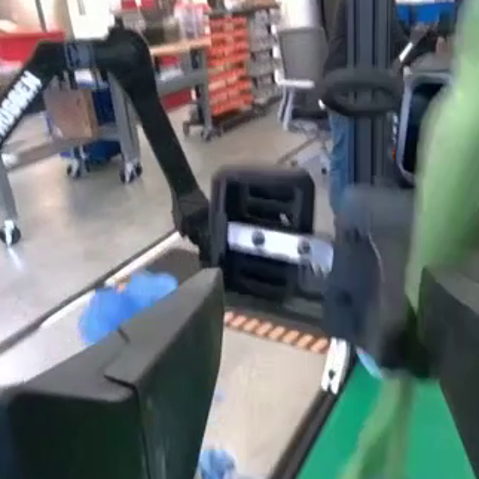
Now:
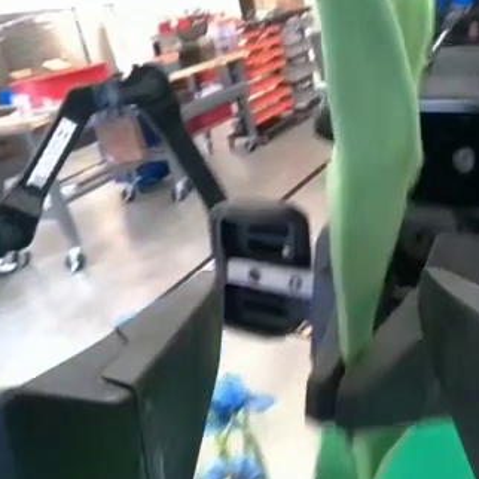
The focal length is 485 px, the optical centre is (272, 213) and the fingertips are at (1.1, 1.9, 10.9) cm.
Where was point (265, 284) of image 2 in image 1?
[269, 250]
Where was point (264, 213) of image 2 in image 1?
[280, 174]
